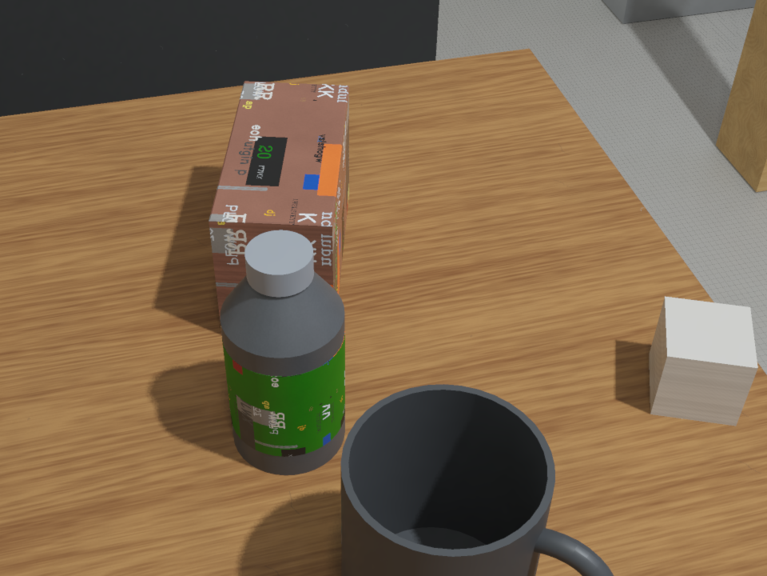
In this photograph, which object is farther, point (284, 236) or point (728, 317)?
point (728, 317)

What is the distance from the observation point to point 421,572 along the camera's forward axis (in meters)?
0.393

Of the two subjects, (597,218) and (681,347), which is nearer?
(681,347)

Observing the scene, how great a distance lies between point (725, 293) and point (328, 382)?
128.2cm

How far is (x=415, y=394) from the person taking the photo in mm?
441

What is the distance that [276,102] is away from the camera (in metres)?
0.627

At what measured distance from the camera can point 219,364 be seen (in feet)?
1.925

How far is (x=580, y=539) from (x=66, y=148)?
435 millimetres

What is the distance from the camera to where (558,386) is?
580mm

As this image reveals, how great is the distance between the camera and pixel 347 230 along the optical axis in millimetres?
673

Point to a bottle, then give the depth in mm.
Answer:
(284, 358), 476 mm

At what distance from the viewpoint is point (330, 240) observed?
1.813ft

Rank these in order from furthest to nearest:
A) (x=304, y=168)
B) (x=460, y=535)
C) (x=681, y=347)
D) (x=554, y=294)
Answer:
1. (x=554, y=294)
2. (x=304, y=168)
3. (x=681, y=347)
4. (x=460, y=535)

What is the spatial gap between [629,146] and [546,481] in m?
1.609

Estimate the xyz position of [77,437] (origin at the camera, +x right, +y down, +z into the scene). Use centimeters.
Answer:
(-15.6, 7.6, 54.8)

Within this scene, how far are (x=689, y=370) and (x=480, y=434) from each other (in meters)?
0.144

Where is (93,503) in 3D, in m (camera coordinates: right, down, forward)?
(-0.140, 0.104, 0.518)

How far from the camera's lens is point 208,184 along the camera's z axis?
0.704 meters
